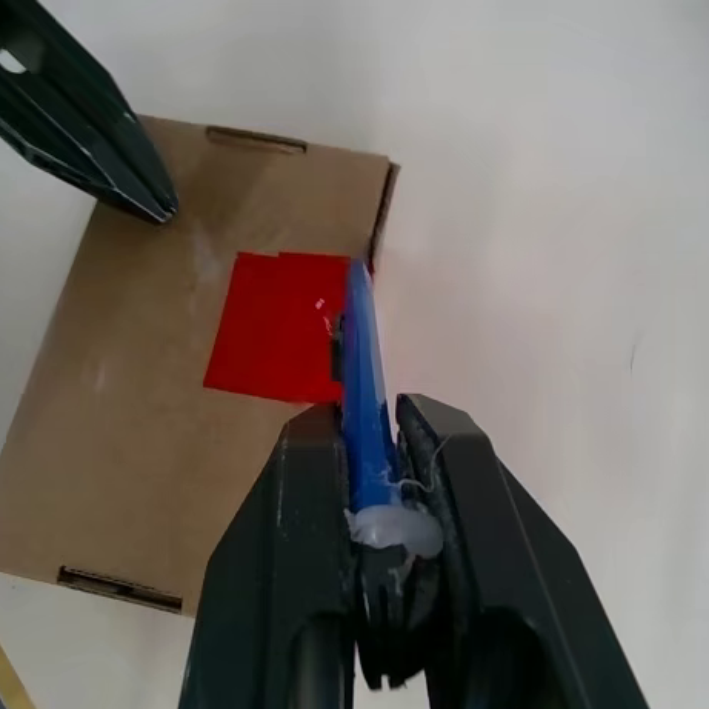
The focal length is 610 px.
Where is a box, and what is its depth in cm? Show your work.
Position in the image: (126, 468)
Endpoints: (95, 592), (271, 135)
Size in pixels = √((271 − 95)² + (592 − 135)²) = 490 px
Real size ≈ 14.2 cm
Distance = focal length × real size ÷ size in pixels = 610 × 14.2 ÷ 490 = 17.7 cm
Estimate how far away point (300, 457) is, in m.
0.072
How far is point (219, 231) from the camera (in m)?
0.184
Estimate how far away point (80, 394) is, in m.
0.169
